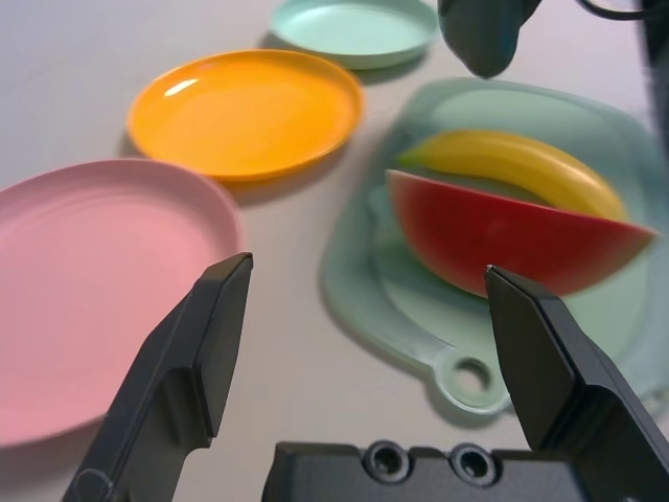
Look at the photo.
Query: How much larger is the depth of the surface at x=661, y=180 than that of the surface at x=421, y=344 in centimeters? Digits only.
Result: 9.6
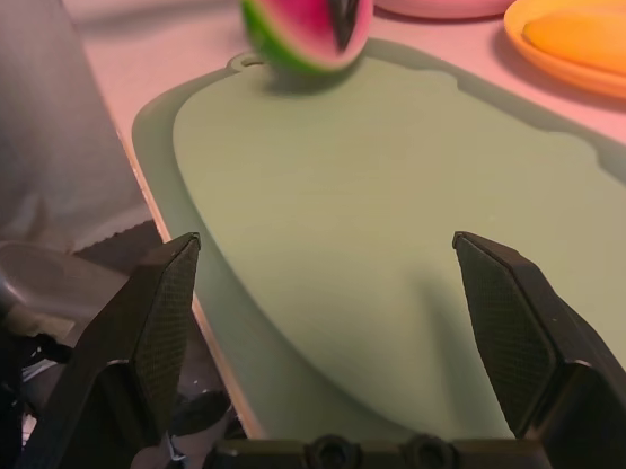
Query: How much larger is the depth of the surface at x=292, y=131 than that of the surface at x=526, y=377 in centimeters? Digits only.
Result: 18.8
